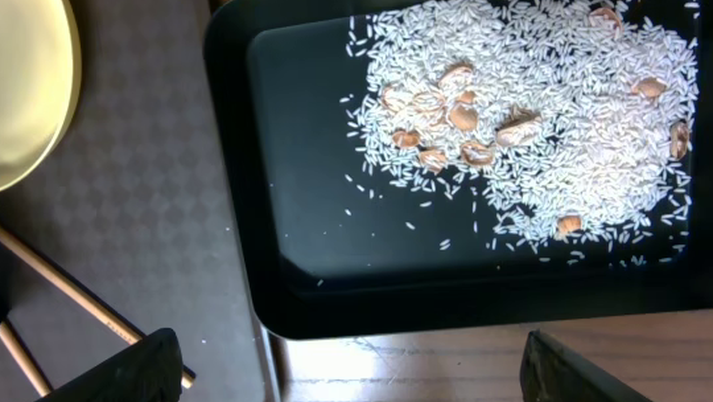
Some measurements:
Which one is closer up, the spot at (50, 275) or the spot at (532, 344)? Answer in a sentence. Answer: The spot at (532, 344) is nearer.
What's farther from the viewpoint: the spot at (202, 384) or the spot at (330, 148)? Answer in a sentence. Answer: It's the spot at (202, 384).
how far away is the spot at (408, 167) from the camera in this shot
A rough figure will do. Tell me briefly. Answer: Somewhere near 26cm.
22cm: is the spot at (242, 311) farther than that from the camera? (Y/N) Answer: Y.
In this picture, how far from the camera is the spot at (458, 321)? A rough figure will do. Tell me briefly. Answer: 24cm from the camera.
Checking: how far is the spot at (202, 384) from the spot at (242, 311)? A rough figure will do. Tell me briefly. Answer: About 7cm, straight-line.
